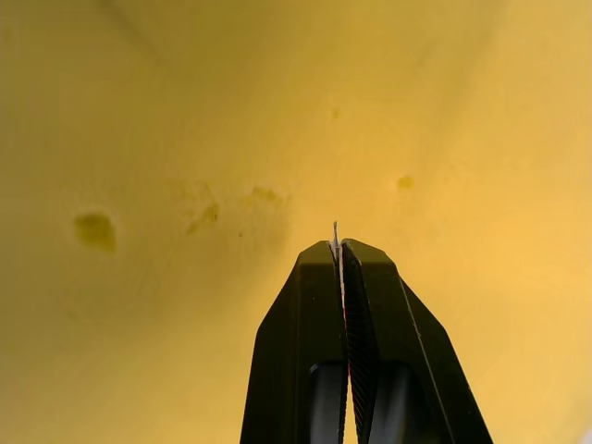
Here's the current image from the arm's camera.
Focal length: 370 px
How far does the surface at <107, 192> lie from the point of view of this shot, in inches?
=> Maybe 4.0 in.
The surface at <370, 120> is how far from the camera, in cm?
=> Close to 11.3 cm.
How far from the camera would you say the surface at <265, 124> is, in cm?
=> Its depth is about 10.4 cm.
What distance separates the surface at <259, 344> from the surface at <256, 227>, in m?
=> Around 0.056 m, point to point.
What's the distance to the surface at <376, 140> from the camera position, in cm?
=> Its depth is about 11.6 cm.
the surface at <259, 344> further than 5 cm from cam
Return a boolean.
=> true
